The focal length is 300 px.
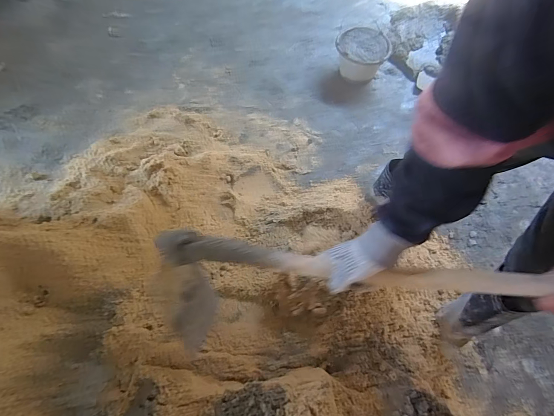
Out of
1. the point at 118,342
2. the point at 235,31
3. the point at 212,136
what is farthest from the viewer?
the point at 235,31

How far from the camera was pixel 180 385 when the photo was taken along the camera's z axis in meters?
0.619

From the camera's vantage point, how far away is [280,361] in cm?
81.9

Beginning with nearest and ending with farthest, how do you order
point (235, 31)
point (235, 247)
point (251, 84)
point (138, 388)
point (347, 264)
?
1. point (347, 264)
2. point (235, 247)
3. point (138, 388)
4. point (251, 84)
5. point (235, 31)

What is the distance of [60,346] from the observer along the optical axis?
2.425 ft

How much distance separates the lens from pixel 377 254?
45.7 centimetres

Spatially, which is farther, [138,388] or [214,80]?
[214,80]

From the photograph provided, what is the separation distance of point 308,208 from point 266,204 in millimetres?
184

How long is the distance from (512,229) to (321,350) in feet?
2.815

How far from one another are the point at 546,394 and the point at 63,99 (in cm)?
217.4

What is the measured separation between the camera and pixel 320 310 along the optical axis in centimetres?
85.0

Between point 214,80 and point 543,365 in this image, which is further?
point 214,80

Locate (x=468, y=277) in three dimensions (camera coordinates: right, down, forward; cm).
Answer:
(29.8, 10.8, 47.3)

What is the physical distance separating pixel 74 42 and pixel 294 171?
1.516 metres

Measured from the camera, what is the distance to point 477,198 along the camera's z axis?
42.7 cm

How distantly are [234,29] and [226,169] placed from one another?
3.201 ft

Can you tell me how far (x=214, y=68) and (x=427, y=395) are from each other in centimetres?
156.8

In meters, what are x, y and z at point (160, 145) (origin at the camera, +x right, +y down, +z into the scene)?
(-0.473, -0.253, 1.238)

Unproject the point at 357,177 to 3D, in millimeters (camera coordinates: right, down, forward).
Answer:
(324, -124, 1222)

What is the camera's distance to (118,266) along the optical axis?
82.9 centimetres

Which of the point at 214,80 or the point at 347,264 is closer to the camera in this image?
the point at 347,264

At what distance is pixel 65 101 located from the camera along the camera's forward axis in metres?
1.471

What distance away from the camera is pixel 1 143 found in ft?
4.468
